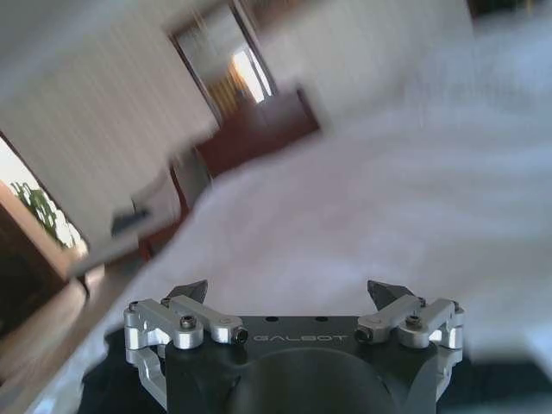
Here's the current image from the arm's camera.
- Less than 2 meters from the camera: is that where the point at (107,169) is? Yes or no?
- No
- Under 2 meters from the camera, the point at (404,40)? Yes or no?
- No
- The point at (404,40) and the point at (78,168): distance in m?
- About 3.55 meters
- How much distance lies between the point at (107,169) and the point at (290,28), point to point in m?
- About 2.40 meters
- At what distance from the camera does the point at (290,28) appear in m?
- About 3.03 meters
